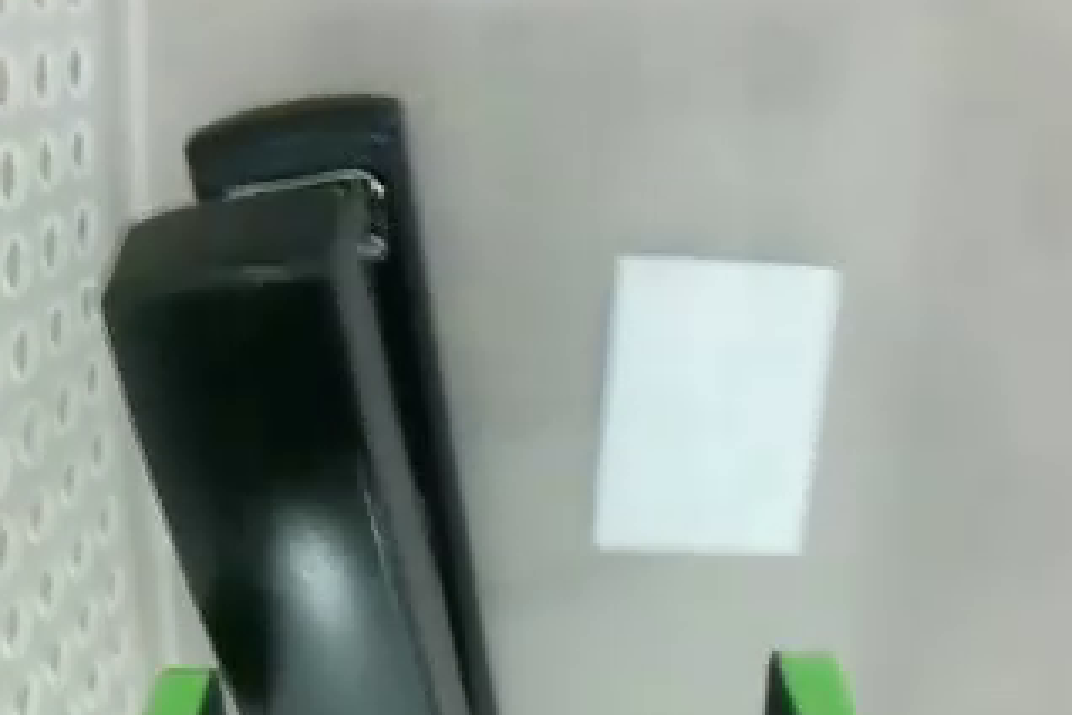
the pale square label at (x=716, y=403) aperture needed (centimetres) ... 3.6
